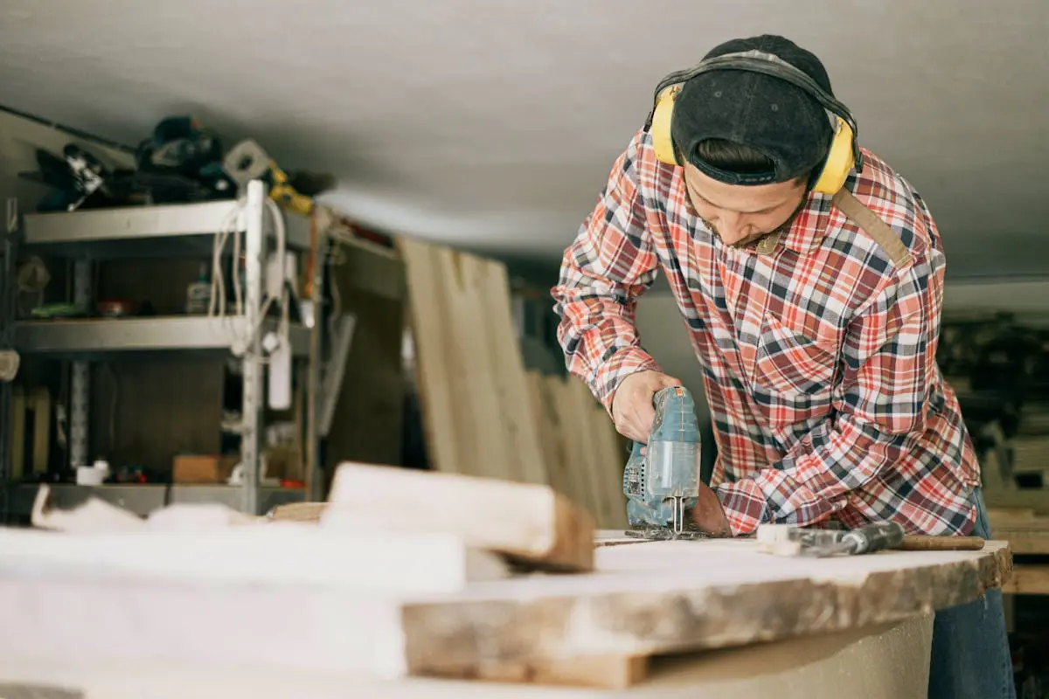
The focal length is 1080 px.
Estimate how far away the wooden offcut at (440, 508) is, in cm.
90.9
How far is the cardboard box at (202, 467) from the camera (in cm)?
406.6
